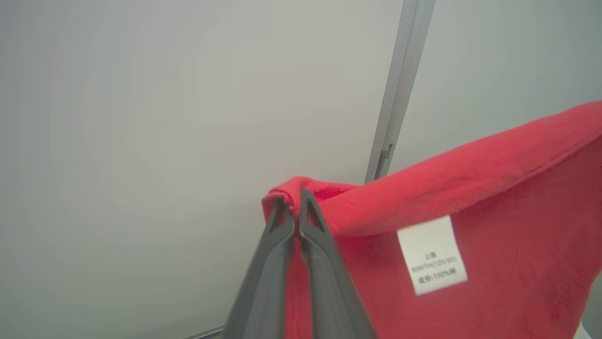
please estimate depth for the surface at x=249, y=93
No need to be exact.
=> 0.31 metres.
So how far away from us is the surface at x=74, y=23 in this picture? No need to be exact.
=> 0.20 metres.
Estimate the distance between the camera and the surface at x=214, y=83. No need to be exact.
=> 0.28 metres.
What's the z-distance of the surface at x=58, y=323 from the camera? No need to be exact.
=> 0.34 metres.
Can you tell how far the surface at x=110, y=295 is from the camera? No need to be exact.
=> 0.35 metres.
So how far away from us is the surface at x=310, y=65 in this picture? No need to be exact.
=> 0.32 metres.
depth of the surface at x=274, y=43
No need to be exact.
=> 0.29 metres.
